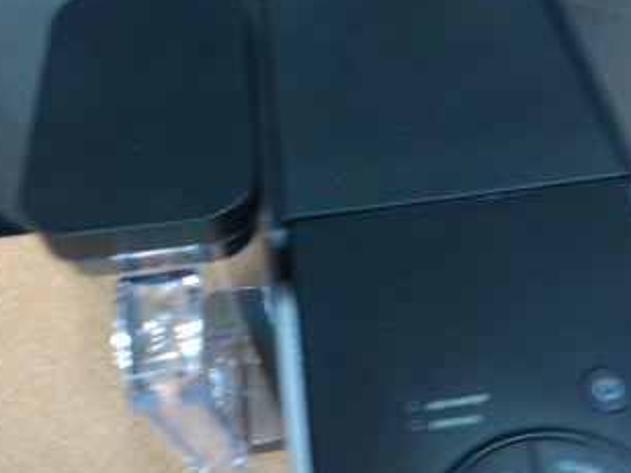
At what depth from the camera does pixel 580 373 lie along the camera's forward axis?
0.539ft

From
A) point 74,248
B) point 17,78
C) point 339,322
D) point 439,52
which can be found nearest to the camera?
point 339,322

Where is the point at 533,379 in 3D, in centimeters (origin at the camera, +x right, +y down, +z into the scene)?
(5.7, 3.7, 16.4)

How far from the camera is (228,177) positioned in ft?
0.671

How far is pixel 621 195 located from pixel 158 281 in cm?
15.3

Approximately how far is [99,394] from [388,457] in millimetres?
381

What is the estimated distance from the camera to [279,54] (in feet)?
0.764

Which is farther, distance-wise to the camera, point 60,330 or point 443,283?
point 60,330

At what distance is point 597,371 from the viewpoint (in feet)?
0.539

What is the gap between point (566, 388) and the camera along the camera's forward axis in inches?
6.40

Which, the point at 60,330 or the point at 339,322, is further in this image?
the point at 60,330

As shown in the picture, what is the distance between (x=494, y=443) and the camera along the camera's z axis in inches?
6.13

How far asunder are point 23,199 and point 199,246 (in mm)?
57

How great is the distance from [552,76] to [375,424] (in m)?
0.139

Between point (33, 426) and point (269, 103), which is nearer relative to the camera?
point (269, 103)

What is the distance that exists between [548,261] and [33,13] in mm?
342

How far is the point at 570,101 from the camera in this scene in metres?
0.215

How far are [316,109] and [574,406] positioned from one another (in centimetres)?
12.4

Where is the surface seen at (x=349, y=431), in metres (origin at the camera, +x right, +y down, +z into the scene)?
(0.009, 0.049, 0.159)

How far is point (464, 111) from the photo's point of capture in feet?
0.705

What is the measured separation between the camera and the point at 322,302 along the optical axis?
0.586 feet

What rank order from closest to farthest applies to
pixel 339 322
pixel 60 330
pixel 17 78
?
1. pixel 339 322
2. pixel 17 78
3. pixel 60 330

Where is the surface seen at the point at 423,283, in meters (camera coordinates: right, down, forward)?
(0.031, 0.014, 0.180)
